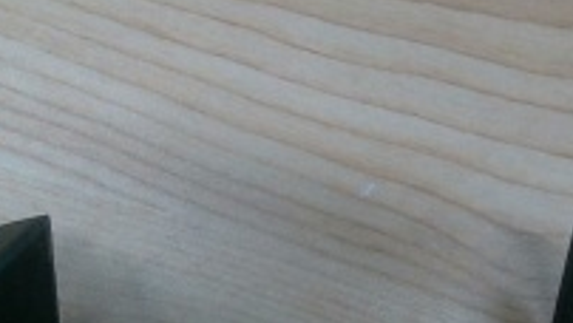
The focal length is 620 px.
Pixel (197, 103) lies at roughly 125 mm from the camera.
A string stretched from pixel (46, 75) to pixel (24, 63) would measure 6 mm.
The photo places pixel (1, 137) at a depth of 118 mm.
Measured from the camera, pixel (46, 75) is 127 mm away.
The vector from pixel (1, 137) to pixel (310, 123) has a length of 61 mm.
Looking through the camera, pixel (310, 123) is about 124 mm away.
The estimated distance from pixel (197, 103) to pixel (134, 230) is 31 mm.
